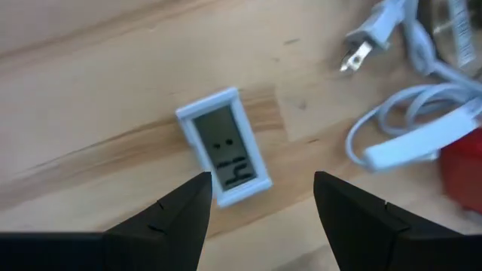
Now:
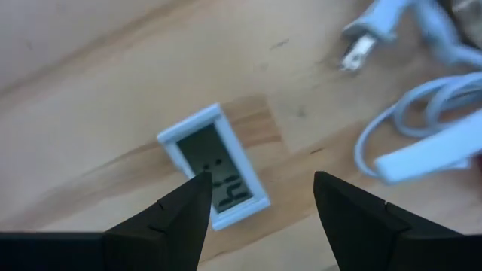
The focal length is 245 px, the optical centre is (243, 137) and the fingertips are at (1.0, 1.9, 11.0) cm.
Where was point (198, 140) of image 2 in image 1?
[213, 119]
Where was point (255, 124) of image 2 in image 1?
[263, 111]
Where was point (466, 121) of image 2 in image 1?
[439, 121]
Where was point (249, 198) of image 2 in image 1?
[253, 178]
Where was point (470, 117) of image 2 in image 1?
[441, 118]
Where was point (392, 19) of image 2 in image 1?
[390, 30]
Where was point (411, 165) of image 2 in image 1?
[395, 154]
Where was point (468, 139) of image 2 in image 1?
[441, 135]
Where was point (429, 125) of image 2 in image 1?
[407, 125]
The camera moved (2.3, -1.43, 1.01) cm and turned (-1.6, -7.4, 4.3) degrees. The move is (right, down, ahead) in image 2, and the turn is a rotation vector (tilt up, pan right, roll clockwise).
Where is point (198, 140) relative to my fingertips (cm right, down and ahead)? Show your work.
In image 1: (213, 119)
Lens distortion: small
Corrected for the turn = (213, 119) rotated by (1.6, 7.4, -4.3) degrees = (243, 113)
Disparity in x = 243 - 198 = 45 px
Pixels from centre = 243 - 243 = 0 px
Depth = (focal length · move right - pixels from centre · move ahead) / disparity = (245 · 2.3 - 0 · 1.01) / 45 = (563.5 - 0) / 45 = 563.5 / 45 = 12.5 cm
Right of the camera = (x - centre x) · depth / focal length = (198 - 243) · 12.5 / 245 = -2.3 cm
Down from the camera = (y - centre y) · depth / focal length = (140 - 137) · 12.5 / 245 = 0.2 cm
From the fingertips = (right, down, depth) - fingertips = (-2.3, 0.2, 12.5) - (1.0, 1.9, 11.0) = (-3.3, -1.7, 1.5) cm
Between the fingers? no
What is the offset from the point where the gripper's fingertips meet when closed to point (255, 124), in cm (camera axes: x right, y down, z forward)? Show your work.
In image 1: (263, 111)
Lens distortion: small
Corrected for the turn = (263, 111) rotated by (1.6, 7.4, -4.3) degrees = (293, 101)
Disparity in x = 293 - 255 = 38 px
Pixels from centre = 293 - 243 = 50 px
Depth = (focal length · move right - pixels from centre · move ahead) / disparity = (245 · 2.3 - 50 · 1.01) / 38 = (563.5 - 50.5) / 38 = 513 / 38 = 13.5 cm
Right of the camera = (x - centre x) · depth / focal length = (255 - 243) · 13.5 / 245 = 0.7 cm
Down from the camera = (y - centre y) · depth / focal length = (124 - 137) · 13.5 / 245 = -0.7 cm
From the fingertips = (right, down, depth) - fingertips = (0.7, -0.7, 13.5) - (1.0, 1.9, 11.0) = (-0.3, -2.6, 2.5) cm
Between the fingers? no
